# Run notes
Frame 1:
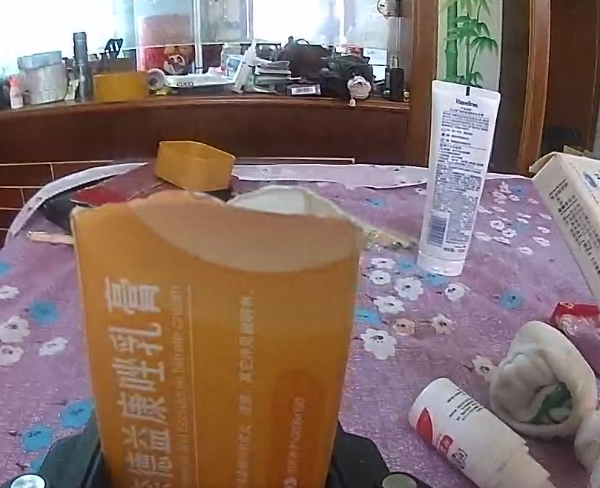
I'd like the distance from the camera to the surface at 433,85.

approx. 13.5 inches

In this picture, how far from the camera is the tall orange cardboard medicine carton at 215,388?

approx. 2.8 inches

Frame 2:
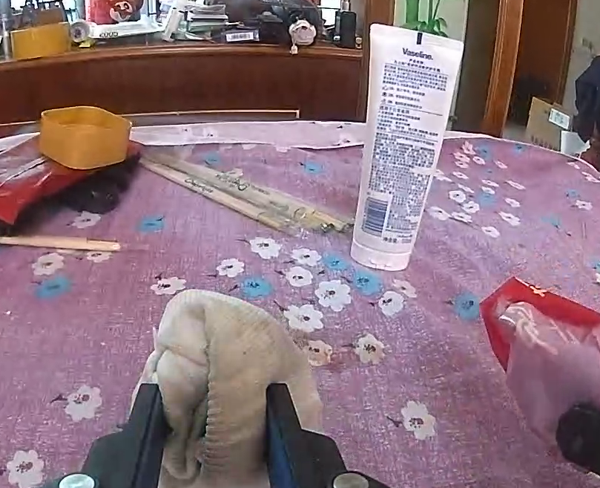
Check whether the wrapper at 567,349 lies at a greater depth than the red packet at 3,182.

no

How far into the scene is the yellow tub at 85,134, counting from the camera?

approx. 12.4 inches

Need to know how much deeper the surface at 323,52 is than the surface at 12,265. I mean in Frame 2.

approx. 16.6 inches

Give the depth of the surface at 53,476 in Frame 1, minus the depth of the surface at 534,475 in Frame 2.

-4.3 inches

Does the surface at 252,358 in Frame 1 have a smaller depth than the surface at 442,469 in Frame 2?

yes

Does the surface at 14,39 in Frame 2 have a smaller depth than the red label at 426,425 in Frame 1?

no

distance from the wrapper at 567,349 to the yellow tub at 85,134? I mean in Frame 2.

approx. 13.1 inches

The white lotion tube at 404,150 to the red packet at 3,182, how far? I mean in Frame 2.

approx. 10.9 inches

